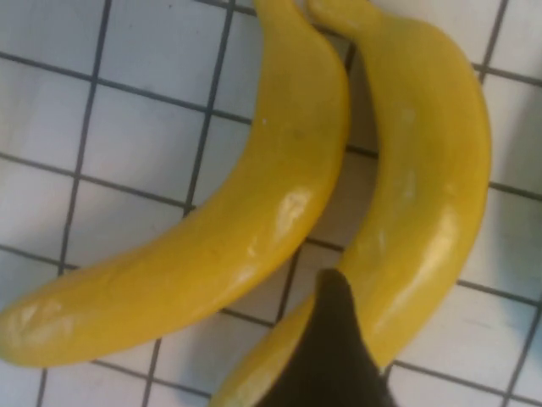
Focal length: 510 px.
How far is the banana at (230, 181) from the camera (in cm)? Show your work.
Physical size ≈ 14.4 cm
Endpoints: (82, 360), (335, 55)
Size in pixels = √((335 − 82)² + (360 − 55)²) = 396 px
Depth = focal length × physical size / size in pixels = 510 × 14.4 / 396 = 18.5 cm
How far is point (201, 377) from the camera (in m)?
0.225
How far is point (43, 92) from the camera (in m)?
0.213
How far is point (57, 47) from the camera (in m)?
0.210
